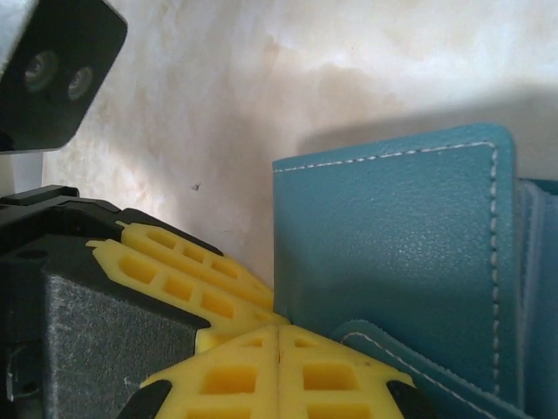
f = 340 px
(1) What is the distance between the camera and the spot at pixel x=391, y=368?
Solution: 0.067 metres.
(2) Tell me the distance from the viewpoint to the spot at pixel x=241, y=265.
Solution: 0.139 metres.
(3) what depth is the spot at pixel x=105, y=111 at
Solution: 0.276 metres.
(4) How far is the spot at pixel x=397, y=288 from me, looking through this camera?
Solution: 0.072 metres.
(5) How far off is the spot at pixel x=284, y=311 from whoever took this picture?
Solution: 0.105 metres.
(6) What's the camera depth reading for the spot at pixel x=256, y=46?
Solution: 0.132 metres.
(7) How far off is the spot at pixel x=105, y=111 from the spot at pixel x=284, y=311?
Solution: 0.250 metres.
